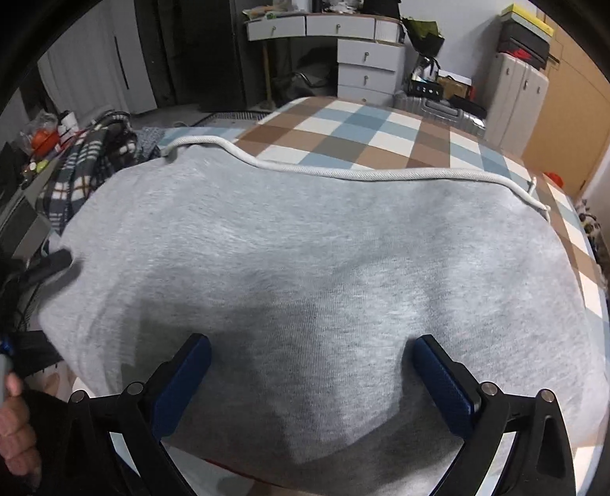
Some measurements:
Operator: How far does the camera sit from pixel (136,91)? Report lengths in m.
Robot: Approximately 1.646 metres.
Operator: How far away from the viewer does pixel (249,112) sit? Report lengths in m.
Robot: It's 1.526 metres away.
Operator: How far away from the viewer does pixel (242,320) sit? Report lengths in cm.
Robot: I'd estimate 11.6 centimetres.
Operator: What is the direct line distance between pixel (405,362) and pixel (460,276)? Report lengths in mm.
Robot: approx 64 millimetres
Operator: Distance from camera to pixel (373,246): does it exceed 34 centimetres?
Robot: nope
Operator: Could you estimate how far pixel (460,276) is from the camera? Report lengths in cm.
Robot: It's about 12.3 centimetres away.
